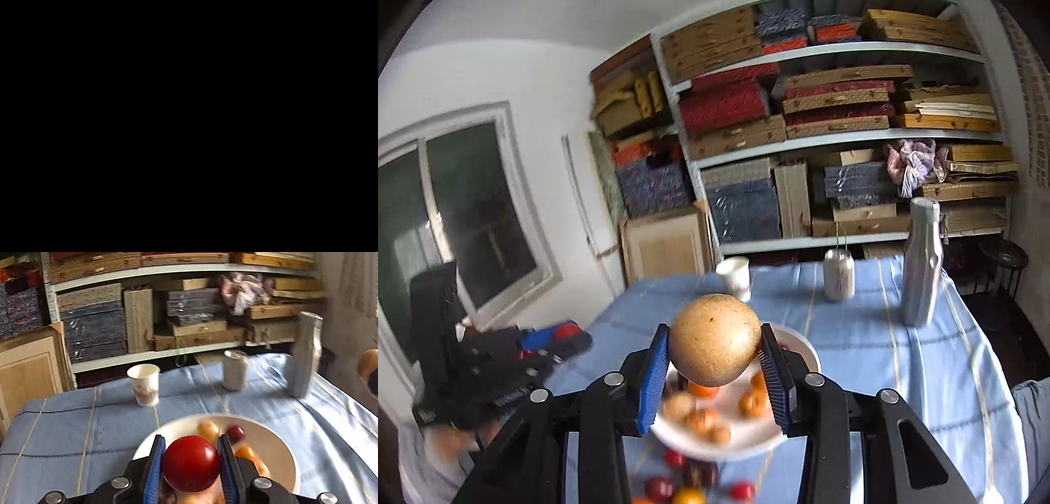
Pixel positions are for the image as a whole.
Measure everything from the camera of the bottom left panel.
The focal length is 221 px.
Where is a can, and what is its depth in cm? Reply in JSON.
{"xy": [235, 374], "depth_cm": 53.9}
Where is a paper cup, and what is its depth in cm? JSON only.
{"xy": [144, 384], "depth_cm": 48.4}
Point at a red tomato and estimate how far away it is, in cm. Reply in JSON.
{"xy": [191, 464], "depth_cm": 9.8}
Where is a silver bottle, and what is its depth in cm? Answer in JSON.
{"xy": [306, 354], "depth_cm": 46.8}
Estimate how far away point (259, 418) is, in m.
0.461
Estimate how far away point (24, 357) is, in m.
1.018
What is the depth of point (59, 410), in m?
0.504
